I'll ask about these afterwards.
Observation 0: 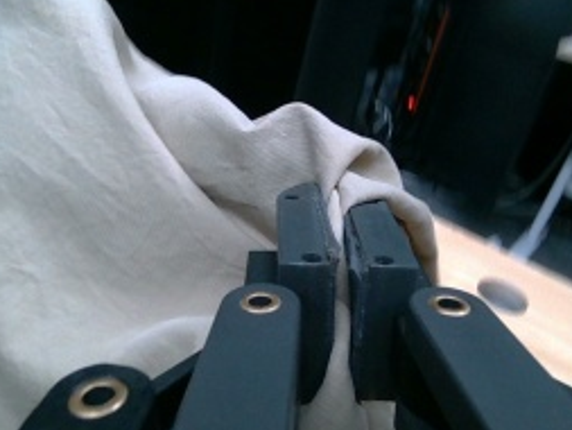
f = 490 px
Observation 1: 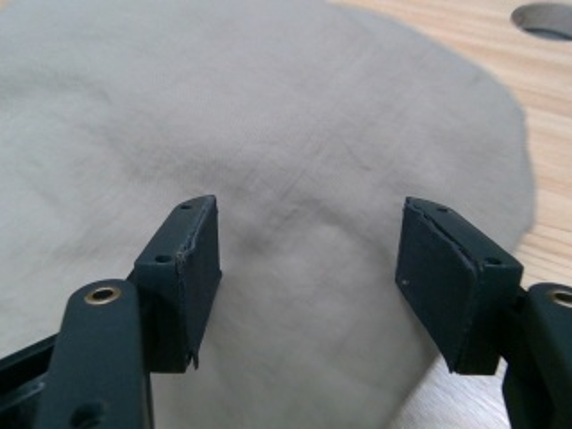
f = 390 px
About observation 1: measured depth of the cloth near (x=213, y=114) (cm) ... 16.9
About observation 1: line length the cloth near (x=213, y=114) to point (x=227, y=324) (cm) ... 9.7
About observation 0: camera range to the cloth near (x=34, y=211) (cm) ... 13.5
